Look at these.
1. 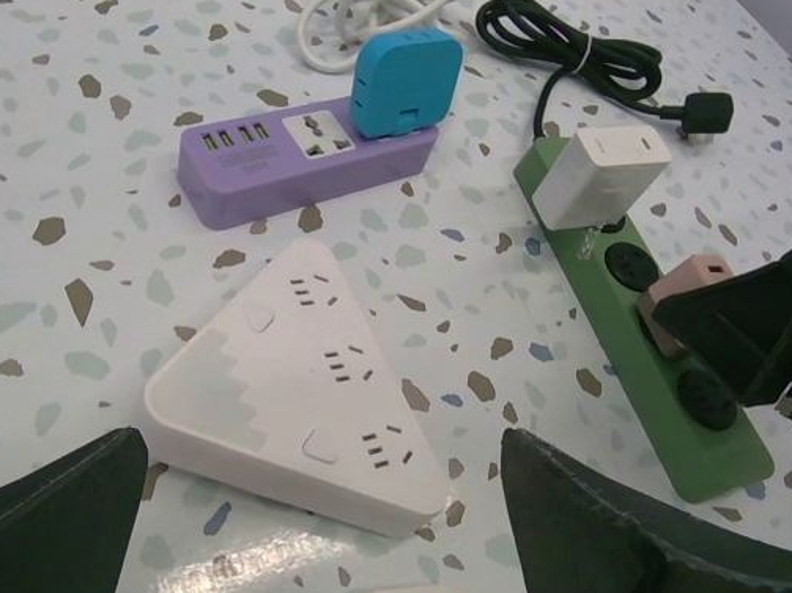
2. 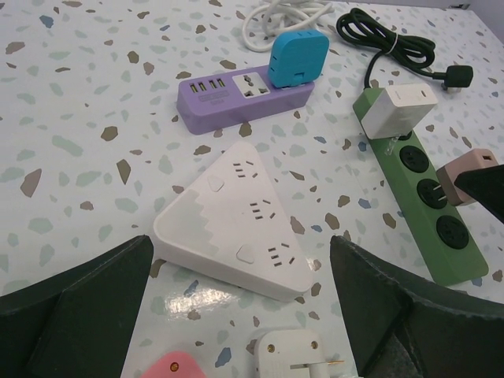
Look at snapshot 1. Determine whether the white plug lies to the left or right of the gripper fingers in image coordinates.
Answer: Right.
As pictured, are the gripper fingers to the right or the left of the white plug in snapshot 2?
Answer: Left.
